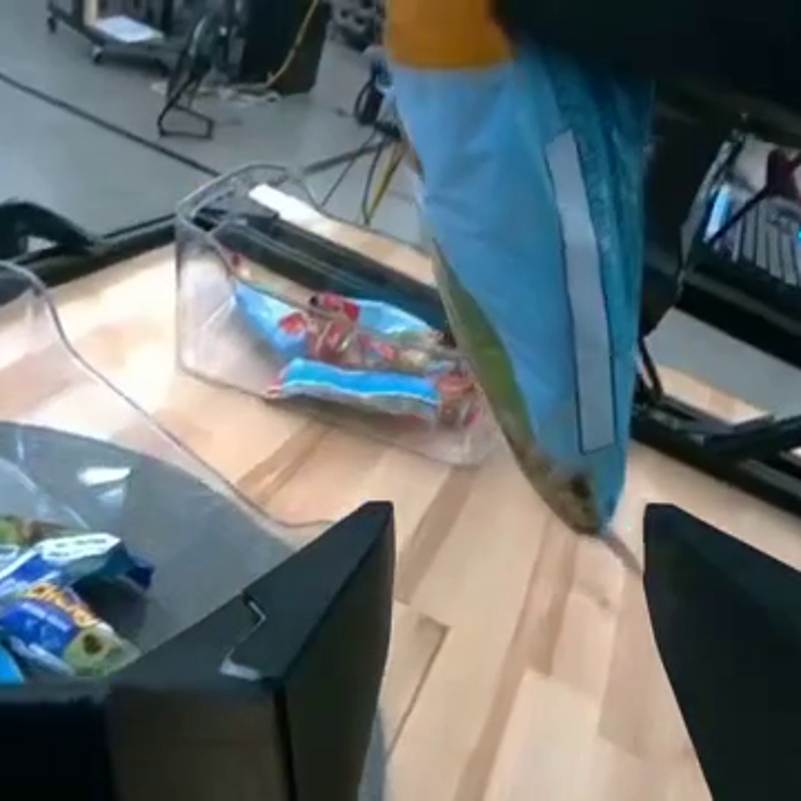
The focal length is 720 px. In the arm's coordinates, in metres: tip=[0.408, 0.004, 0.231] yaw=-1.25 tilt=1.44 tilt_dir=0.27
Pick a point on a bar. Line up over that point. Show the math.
Bar: at (539, 245)
Spot straight below the gripper: (520, 532)
Gap right in the picture ≈ -0.016 m, ignoring height (the point only appears right of the landing spot because of the viewpoint)
Gap up in the picture ≈ -0.008 m, ignoring height (the point only appears above the landing spot because of the viewpoint)
Picture right, in the arm's axes = (cos(yaw), sin(yaw)) = (cos(-1.25), sin(-1.25)) = (0.315, -0.949)
Picture up, in the arm's axes = (-sin(yaw), cos(yaw)) = (0.949, 0.315)
Move = gap right × picture right + gap up × picture up = -0.016 × (0.315, -0.949) + (-0.008) × (0.949, 0.315) = (-0.013, 0.013) m
Target = tip + move = (0.408, 0.004) + (-0.013, 0.013) = (0.395, 0.017) m
Length of the move = √((-0.013)² + 0.013²) = 0.018 m
Lined up already (within 0.02 m)? 0.018 < 0.02, so yes
